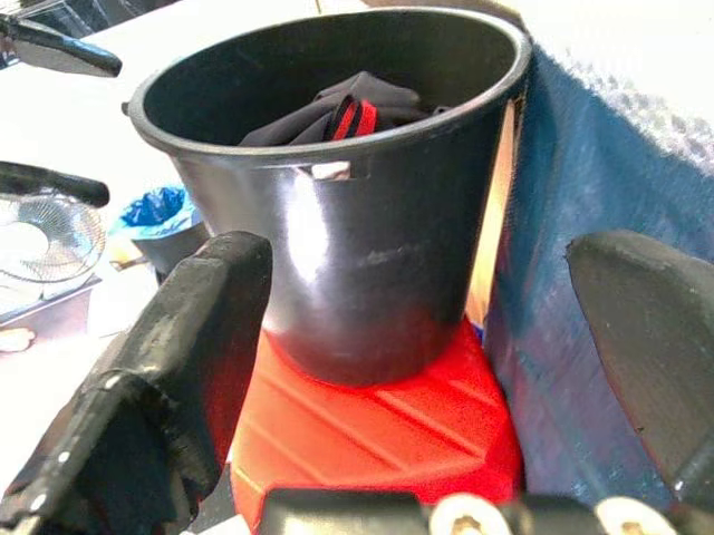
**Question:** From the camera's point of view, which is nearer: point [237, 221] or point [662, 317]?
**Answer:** point [662, 317]

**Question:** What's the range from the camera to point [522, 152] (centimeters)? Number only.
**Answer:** 30.8

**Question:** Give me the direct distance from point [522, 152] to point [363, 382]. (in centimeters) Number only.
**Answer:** 25.0

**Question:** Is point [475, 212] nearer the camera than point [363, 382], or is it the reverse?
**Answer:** point [475, 212]

